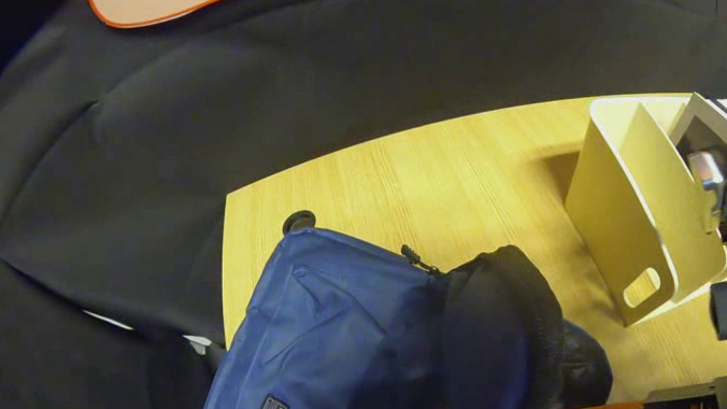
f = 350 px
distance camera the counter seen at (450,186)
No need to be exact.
50 cm

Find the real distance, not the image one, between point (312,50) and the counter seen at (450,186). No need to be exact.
30 cm

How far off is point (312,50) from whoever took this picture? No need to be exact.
41 cm

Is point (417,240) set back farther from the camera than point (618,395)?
yep

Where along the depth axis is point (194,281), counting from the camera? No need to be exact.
66 cm

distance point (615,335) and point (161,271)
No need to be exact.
78 cm

